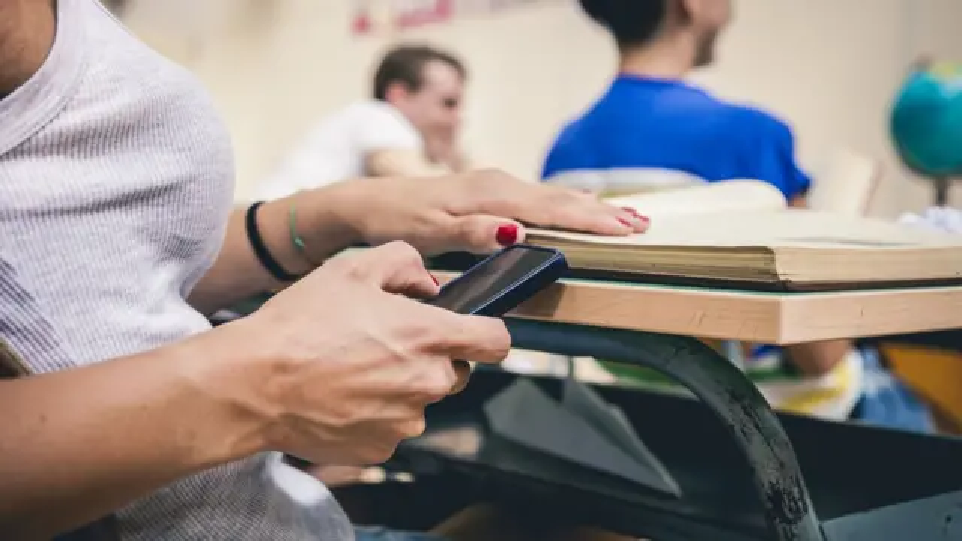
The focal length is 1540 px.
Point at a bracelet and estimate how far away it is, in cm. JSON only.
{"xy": [262, 247], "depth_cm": 116.4}
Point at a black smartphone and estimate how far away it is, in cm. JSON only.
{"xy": [502, 281], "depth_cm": 89.1}
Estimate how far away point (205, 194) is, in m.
0.92
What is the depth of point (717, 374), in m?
0.95
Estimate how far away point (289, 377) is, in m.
0.80
